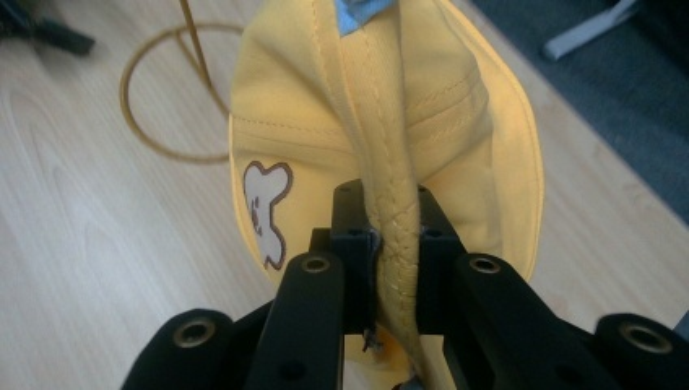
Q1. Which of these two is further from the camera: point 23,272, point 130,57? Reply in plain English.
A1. In this photo, of point 23,272 and point 130,57, the more distant one is point 130,57.

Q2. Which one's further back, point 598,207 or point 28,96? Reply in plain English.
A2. Between point 598,207 and point 28,96, the one lying at greater depth is point 598,207.

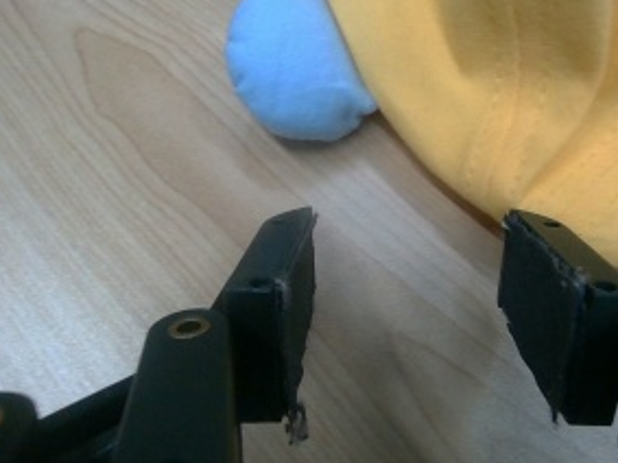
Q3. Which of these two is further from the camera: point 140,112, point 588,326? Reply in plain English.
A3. In this photo, of point 140,112 and point 588,326, the more distant one is point 140,112.

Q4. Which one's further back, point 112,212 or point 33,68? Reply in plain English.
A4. Between point 112,212 and point 33,68, the one lying at greater depth is point 33,68.

